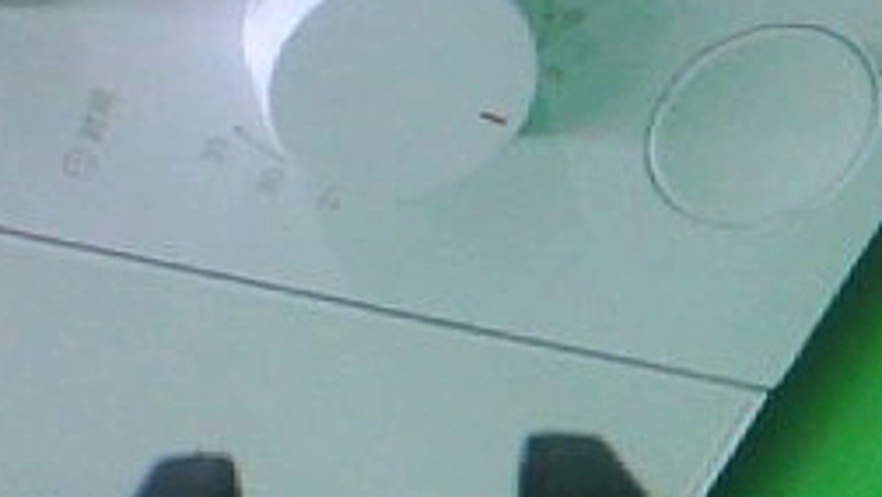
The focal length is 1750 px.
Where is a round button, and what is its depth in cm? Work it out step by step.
Location: (764, 120)
Edges: (654, 180), (873, 70)
Size in pixels = √((873 − 654)² + (180 − 70)²) = 245 px
True size ≈ 3.5 cm
Distance from the camera = focal length × true size / size in pixels = 1750 × 3.5 / 245 = 25.0 cm
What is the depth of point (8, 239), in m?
0.25
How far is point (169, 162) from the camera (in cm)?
24.2
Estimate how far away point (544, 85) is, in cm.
24.5
